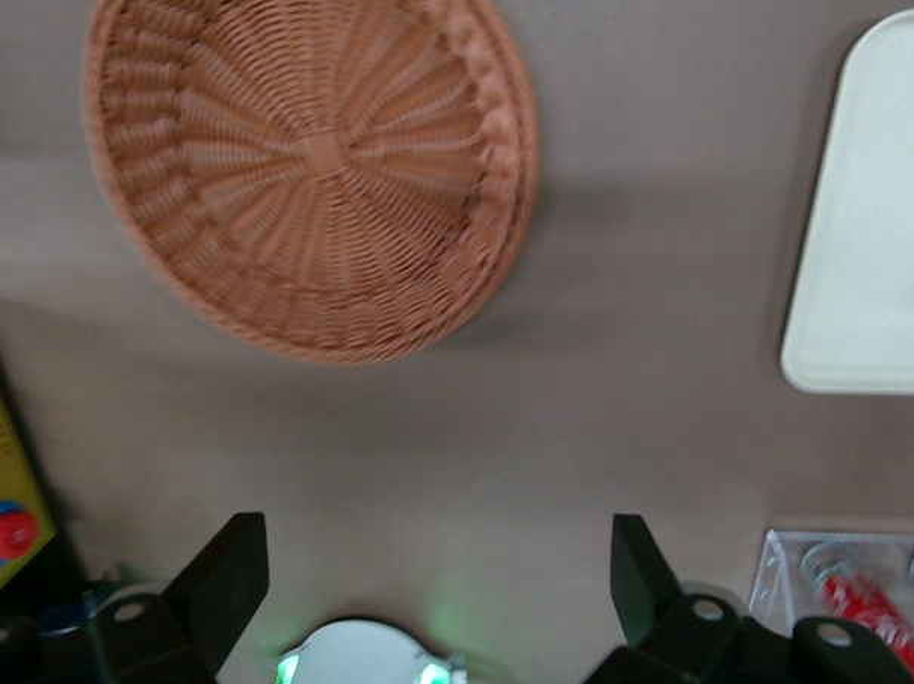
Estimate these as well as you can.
Q1. How big is the sideways gap from the hand to the tray seen at [886, 219], and which way? (Unit: cm) Format: JSON Positive means left.
A1. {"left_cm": -29.7}

Q2. Is the gripper going to be short of the tray seen at [886, 219] even after moving 60 cm in the direction it points? Format: JSON
A2. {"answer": false}

